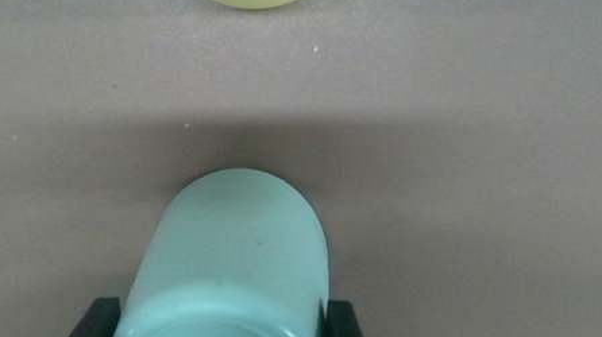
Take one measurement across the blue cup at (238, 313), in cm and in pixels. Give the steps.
Actual size ~ 5.2 cm
Opposite edges: (123, 313), (321, 313)
Size in the image = 321 - 123 = 198 px
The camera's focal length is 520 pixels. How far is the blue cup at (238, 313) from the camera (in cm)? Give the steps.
Depth = focal length * actual size / size in the image = 520 * 5.2 / 198 = 13.7 cm
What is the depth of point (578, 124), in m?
0.198
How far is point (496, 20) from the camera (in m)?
0.194
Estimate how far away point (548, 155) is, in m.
0.200
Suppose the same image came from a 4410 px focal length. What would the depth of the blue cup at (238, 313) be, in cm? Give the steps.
Depth = focal length * actual size / size in the image = 4410 * 5.2 / 198 = 115.8 cm
